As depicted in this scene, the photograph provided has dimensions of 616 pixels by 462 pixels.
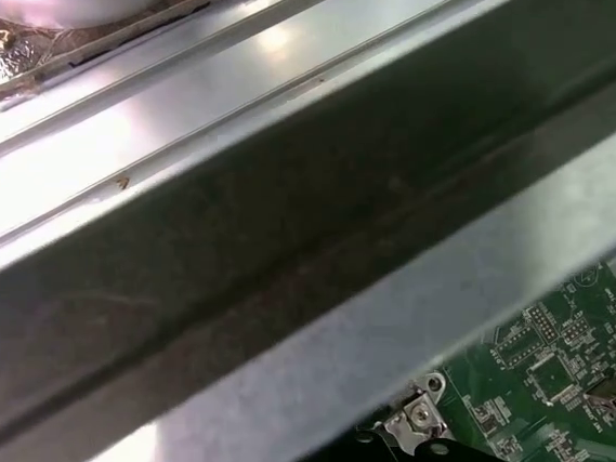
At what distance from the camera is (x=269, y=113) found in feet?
0.70

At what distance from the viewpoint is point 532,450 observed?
0.575 ft

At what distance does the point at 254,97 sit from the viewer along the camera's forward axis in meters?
0.21

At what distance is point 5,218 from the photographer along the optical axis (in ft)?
0.64

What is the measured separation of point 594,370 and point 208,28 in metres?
0.24

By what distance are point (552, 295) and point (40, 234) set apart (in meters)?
0.23

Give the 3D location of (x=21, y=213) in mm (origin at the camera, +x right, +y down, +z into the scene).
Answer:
(-133, -8, 196)

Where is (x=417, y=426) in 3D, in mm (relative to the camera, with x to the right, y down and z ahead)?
(43, 77, 166)

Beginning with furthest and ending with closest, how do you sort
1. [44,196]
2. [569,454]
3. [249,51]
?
[249,51] > [44,196] > [569,454]

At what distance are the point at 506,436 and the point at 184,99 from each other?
0.21m

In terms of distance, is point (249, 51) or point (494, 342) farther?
point (249, 51)

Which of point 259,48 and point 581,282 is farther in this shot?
point 259,48

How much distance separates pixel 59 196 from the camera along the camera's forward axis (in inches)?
7.84

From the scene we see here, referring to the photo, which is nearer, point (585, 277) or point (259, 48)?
point (585, 277)

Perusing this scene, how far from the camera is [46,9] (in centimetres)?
19.3

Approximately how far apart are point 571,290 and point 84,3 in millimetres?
253

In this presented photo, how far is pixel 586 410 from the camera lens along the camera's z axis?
7.10 inches

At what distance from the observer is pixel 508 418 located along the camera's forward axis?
0.579 feet

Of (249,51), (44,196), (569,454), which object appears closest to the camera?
(569,454)

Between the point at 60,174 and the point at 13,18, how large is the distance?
74 millimetres

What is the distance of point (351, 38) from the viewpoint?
0.731 ft

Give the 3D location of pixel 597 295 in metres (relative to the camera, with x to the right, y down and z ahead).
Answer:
(0.129, 0.029, 0.190)

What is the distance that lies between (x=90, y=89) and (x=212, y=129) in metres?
0.06
